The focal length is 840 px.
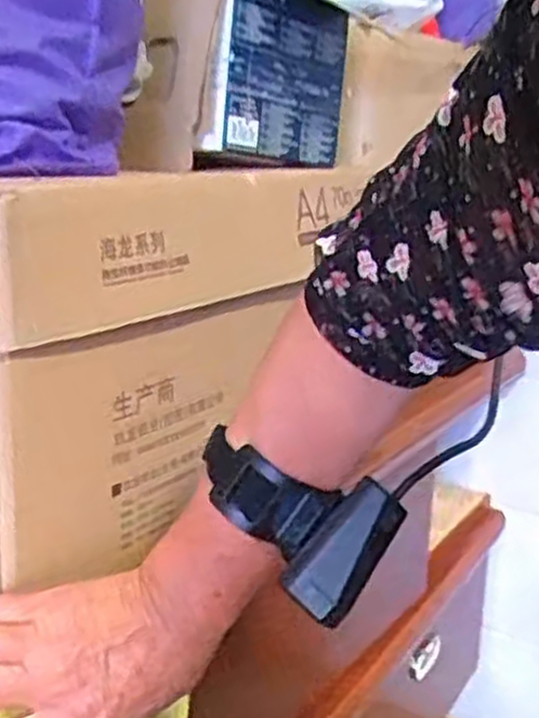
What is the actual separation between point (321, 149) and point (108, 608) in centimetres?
44.5

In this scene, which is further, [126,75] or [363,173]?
[363,173]

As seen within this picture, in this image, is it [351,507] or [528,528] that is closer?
[351,507]

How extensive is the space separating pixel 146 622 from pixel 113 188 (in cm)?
24.0

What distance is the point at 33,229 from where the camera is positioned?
430 millimetres

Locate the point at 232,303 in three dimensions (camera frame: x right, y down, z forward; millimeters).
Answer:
(-26, -39, 584)

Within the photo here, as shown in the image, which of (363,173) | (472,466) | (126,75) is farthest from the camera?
(472,466)

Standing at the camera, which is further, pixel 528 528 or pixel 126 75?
pixel 528 528

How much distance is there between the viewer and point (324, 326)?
39.3cm

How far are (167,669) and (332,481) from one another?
127mm

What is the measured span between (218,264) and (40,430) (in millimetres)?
167

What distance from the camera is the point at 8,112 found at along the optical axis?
472 mm

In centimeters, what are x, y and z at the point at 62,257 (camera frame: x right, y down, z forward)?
(-11.2, -5.5, 44.8)

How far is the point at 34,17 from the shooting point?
0.477 meters

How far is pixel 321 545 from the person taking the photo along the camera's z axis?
0.418 m

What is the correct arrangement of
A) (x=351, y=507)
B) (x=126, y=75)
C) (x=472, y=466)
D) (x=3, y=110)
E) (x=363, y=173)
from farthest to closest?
(x=472, y=466) → (x=363, y=173) → (x=126, y=75) → (x=3, y=110) → (x=351, y=507)

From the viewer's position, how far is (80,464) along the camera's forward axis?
49.7cm

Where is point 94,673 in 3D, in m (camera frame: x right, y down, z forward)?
(-0.087, 0.155, 0.428)

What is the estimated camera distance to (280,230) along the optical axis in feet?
2.058

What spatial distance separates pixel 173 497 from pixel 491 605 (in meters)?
0.806

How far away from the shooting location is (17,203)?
419 mm

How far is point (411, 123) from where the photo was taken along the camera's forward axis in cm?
81.4

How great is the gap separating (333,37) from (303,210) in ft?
0.569
